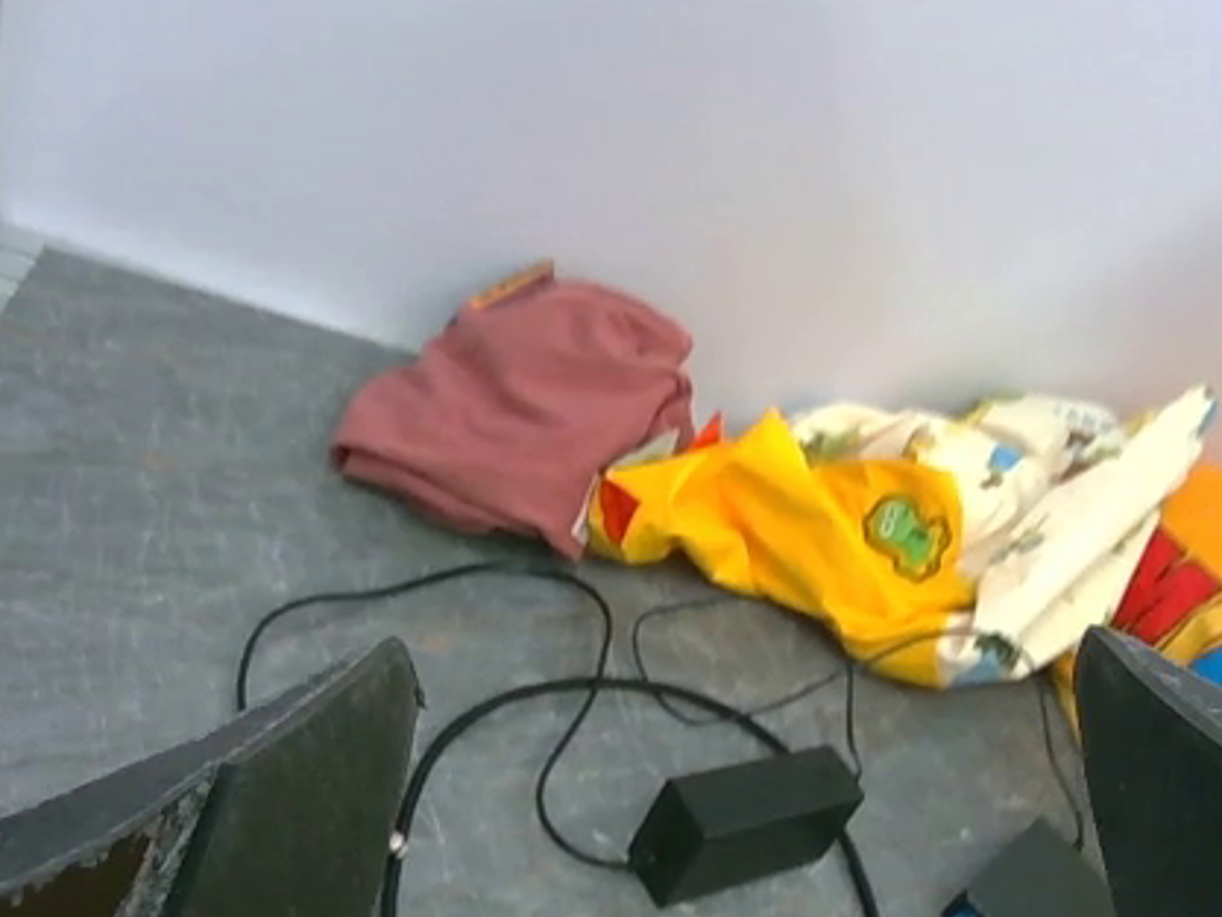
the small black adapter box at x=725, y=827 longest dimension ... 4.7 inches
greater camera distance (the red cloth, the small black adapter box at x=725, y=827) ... the red cloth
